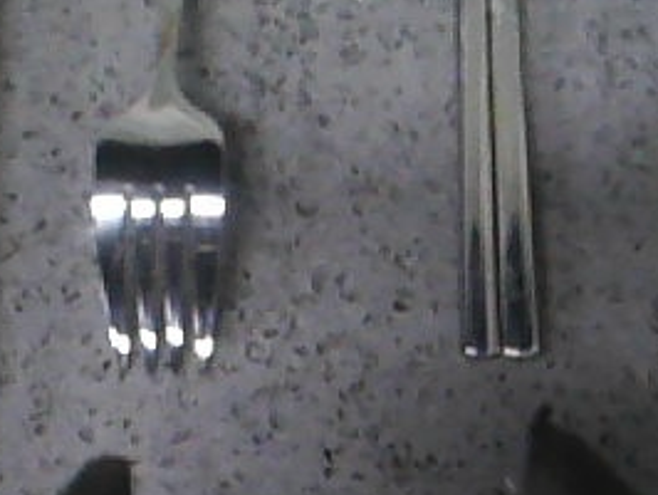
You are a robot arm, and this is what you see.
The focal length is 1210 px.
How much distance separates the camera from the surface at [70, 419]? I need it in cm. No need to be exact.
22 centimetres
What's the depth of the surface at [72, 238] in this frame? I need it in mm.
231 millimetres
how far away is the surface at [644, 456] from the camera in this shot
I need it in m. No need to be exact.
0.22 metres
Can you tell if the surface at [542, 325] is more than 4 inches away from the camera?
Yep
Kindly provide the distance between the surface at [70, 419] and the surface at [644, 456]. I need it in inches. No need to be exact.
4 inches
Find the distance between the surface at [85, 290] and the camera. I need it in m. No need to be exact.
0.23 metres
